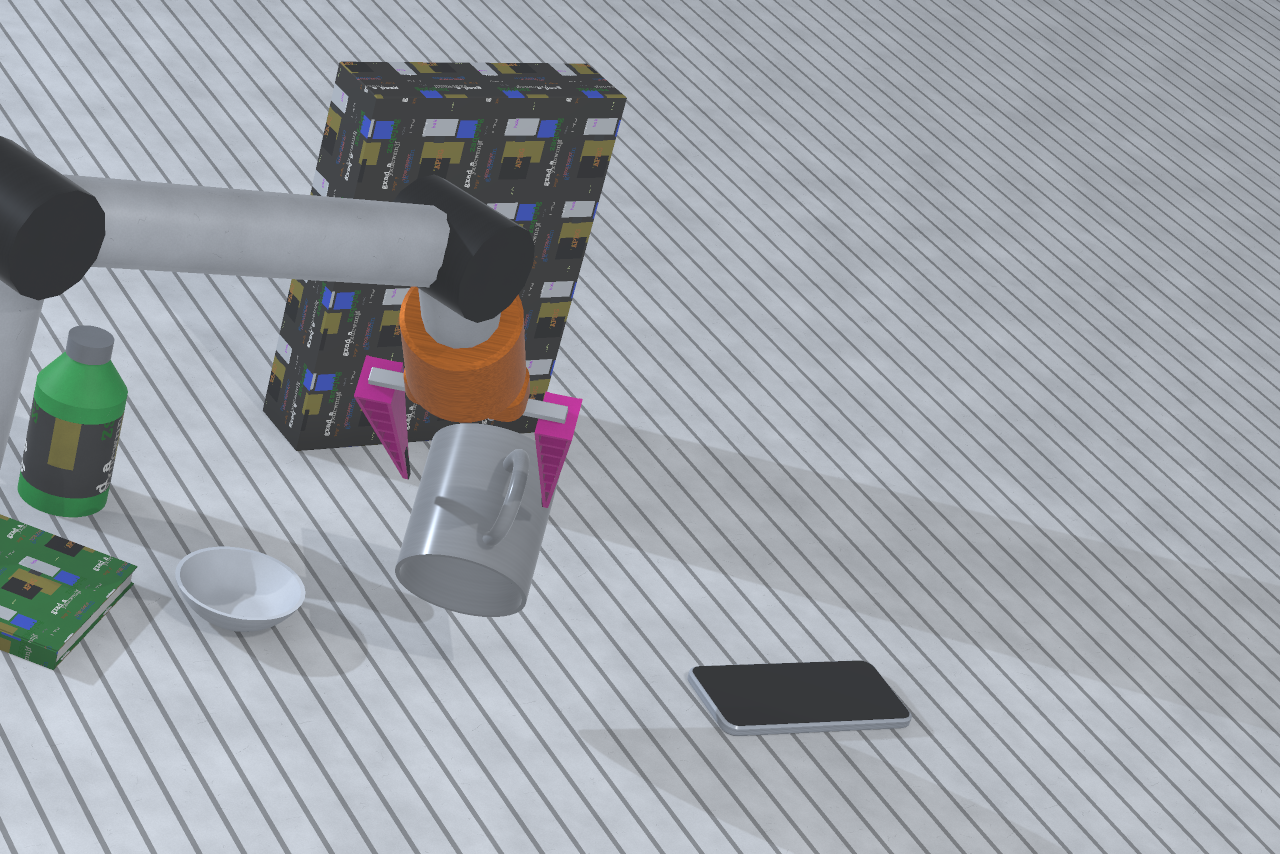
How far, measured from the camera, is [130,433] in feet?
6.721

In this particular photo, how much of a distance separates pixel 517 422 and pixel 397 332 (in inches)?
5.94

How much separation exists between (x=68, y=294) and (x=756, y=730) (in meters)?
0.663

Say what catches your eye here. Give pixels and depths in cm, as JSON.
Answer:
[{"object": "bottle", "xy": [74, 428], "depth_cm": 190.0}, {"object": "mug", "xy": [475, 522], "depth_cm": 179.3}]

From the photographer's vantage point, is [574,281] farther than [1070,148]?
No

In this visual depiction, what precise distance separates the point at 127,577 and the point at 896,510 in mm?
649

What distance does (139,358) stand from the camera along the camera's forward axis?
7.041ft

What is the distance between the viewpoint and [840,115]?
2.956m

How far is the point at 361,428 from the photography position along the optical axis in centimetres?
210.6

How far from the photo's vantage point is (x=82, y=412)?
189.5 cm

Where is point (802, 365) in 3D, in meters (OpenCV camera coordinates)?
(0.136, -0.051, 2.422)

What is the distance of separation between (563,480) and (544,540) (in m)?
0.093

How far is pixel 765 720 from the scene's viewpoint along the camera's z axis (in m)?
1.917

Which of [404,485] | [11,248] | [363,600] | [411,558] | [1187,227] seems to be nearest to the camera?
[11,248]

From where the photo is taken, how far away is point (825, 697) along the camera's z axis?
1.961 meters

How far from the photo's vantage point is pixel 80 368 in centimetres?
189.5

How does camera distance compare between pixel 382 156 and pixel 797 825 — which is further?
pixel 382 156

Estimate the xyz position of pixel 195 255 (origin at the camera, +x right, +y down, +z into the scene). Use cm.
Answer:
(-21.8, -8.4, 142.2)
